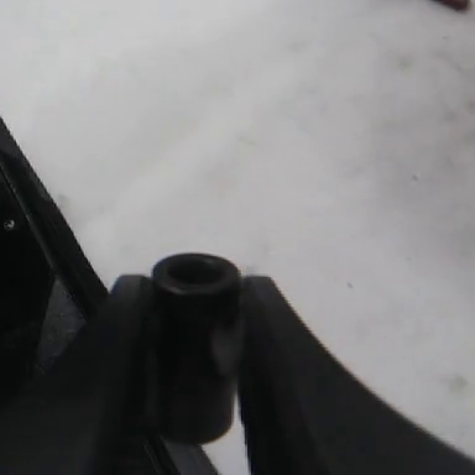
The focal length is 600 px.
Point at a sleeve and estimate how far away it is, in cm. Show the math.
Pixel: (196, 356)
Edges: (197, 254), (197, 443)
Size in the image = 443 − 254 = 189 px
Physical size ≈ 3.4 cm
Depth = focal length × physical size ÷ size in the image = 600 × 3.4 ÷ 189 = 10.8 cm
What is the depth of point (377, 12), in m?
0.391
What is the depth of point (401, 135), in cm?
35.0
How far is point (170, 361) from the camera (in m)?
0.108
